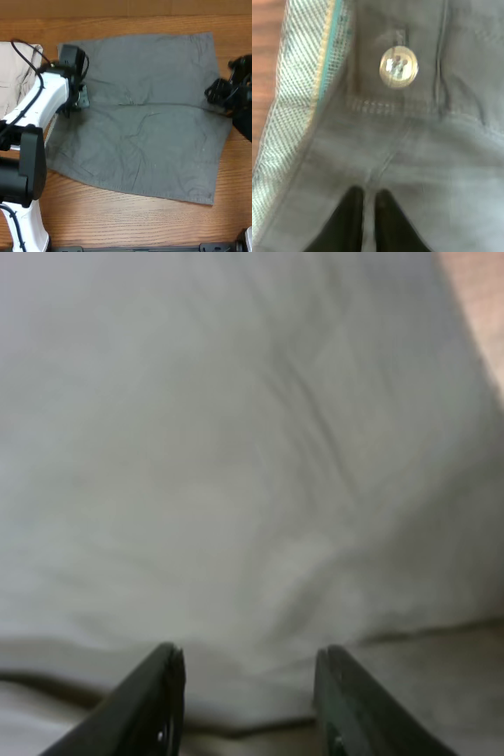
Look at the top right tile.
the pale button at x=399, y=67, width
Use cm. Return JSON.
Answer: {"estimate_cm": 1.7}
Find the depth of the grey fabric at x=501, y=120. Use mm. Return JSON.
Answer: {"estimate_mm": 123}
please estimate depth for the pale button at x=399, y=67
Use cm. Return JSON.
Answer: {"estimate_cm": 12.1}
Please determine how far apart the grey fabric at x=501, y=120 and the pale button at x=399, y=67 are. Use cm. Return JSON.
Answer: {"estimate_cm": 5.3}
